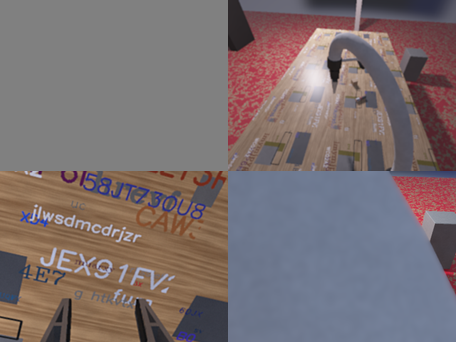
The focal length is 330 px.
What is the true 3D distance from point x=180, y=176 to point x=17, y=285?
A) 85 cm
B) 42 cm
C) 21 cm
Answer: C)
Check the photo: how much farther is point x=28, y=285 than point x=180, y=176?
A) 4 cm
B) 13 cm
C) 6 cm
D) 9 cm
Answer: C)
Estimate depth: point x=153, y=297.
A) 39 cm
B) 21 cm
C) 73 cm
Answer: A)
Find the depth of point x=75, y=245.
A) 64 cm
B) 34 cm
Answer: B)
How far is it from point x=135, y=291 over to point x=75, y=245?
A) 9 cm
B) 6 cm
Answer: A)
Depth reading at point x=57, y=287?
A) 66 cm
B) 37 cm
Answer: B)
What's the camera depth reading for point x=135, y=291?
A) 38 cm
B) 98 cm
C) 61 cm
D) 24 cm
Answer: A)
